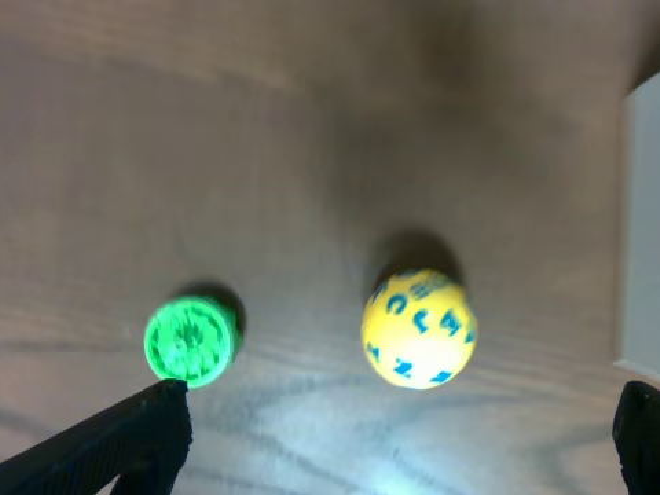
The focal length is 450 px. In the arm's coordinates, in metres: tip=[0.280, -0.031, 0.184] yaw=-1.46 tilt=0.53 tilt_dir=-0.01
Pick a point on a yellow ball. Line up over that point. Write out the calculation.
Yellow ball: pixel (418, 321)
Spot straight below the gripper: (374, 330)
Gap right in the picture ≈ 0.022 m
Gap up in the picture ≈ 0.006 m
Picture right, in the arm's axes = (cos(yaw), sin(yaw)) = (cos(-1.46), sin(-1.46)) = (0.111, -0.994)
Picture up, in the arm's axes = (-sin(yaw), cos(yaw)) = (0.994, 0.111)
Move = gap right * picture right + gap up * picture up = 0.022 * (0.111, -0.994) + 0.006 * (0.994, 0.111) = (0.008, -0.021) m
Target = tip + move = (0.280, -0.031) + (0.008, -0.021) = (0.288, -0.052) m
Length of the move = sqrt(0.008^2 + (-0.021)^2) = 0.022 m
Lined up already (within 0.02 m)? 0.022 >= 0.02, so no
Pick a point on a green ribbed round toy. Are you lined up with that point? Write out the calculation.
Green ribbed round toy: pixel (193, 338)
Spot straight below the gripper: (374, 330)
Gap right in the picture ≈ -0.106 m
Gap up in the picture ≈ -0.009 m
Picture right, in the arm's axes = (cos(yaw), sin(yaw)) = (cos(-1.46), sin(-1.46)) = (0.111, -0.994)
Picture up, in the arm's axes = (-sin(yaw), cos(yaw)) = (0.994, 0.111)
Move = gap right * picture right + gap up * picture up = -0.106 * (0.111, -0.994) + (-0.009) * (0.994, 0.111) = (-0.021, 0.104) m
Target = tip + move = (0.280, -0.031) + (-0.021, 0.104) = (0.259, 0.073) m
Length of the move = sqrt((-0.021)^2 + 0.104^2) = 0.106 m
Lined up (within 0.02 m)? 0.106 >= 0.02, so no
